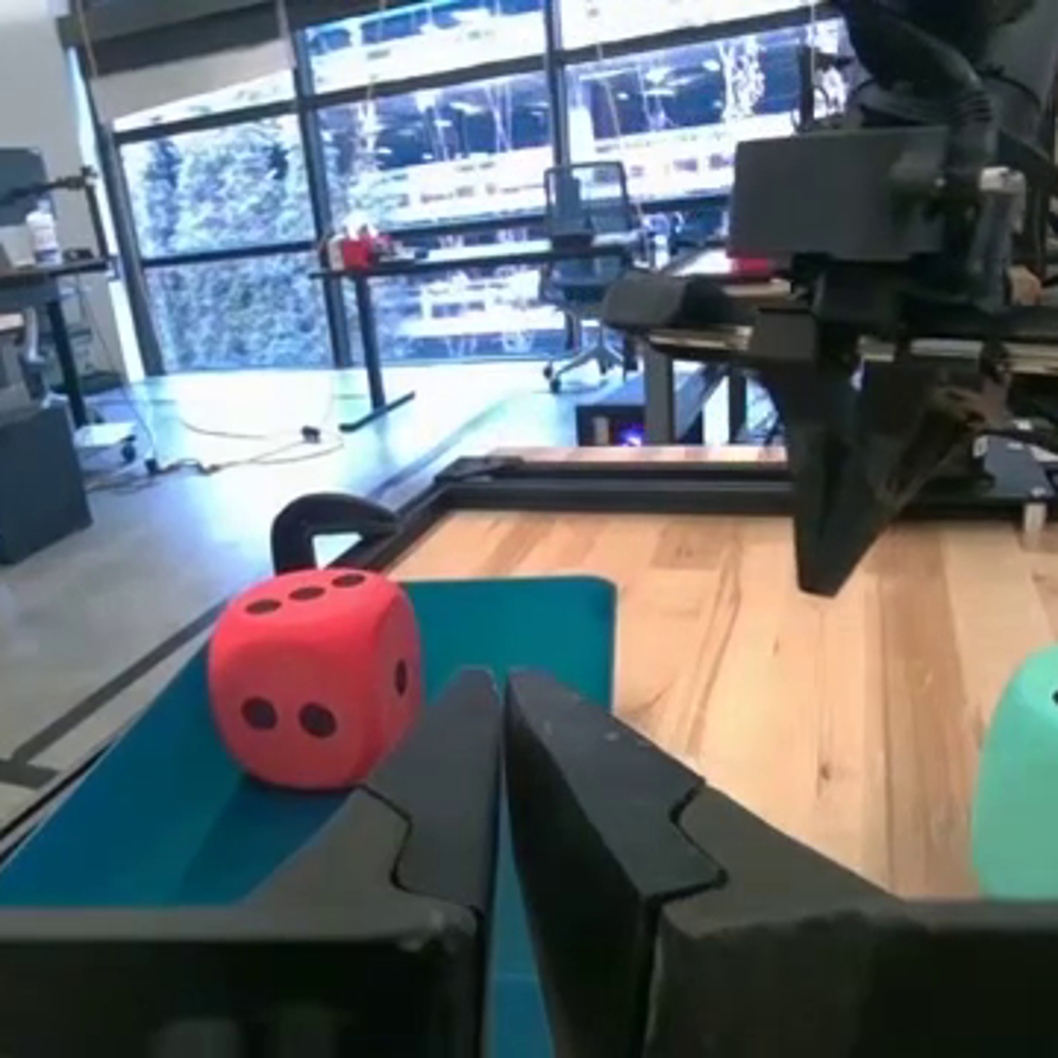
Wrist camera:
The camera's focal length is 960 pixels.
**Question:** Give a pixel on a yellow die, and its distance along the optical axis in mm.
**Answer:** I can't spot any yellow die.

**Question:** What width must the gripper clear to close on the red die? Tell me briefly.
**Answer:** Approximately 99mm.

